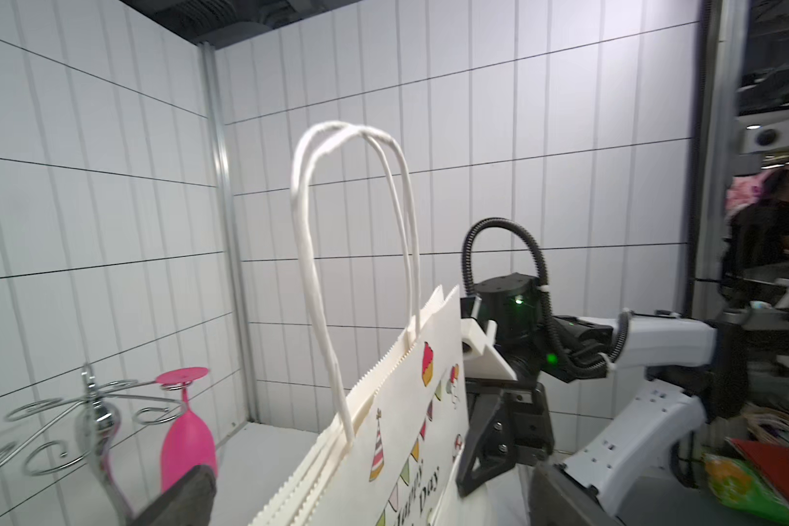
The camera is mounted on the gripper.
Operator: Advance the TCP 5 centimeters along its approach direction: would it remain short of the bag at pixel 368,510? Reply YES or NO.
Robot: NO
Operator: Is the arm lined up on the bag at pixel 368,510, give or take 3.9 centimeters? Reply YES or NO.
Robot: NO
